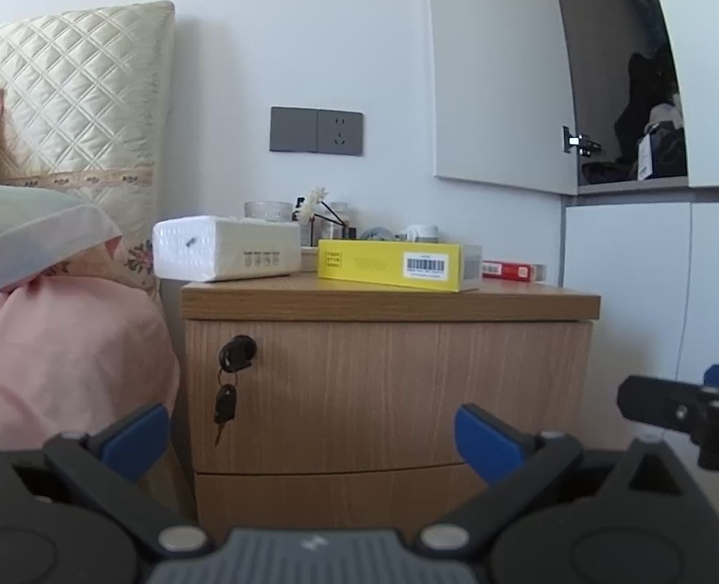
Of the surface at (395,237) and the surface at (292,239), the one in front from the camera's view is the surface at (292,239).
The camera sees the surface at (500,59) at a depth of eighty-one centimetres.
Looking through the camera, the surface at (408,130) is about eighty-one centimetres away.
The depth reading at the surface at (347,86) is seventy-seven centimetres.
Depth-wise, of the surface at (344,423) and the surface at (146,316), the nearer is the surface at (344,423).
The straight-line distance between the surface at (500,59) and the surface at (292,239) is sixty-six centimetres.
